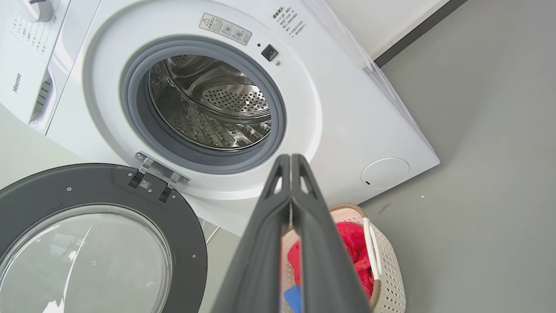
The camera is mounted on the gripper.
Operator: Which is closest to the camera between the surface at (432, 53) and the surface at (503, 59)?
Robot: the surface at (503, 59)
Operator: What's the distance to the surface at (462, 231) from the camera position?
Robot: 49cm
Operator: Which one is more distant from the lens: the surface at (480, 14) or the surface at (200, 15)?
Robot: the surface at (480, 14)
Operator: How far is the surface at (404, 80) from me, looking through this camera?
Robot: 86cm
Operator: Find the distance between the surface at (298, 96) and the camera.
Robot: 48cm
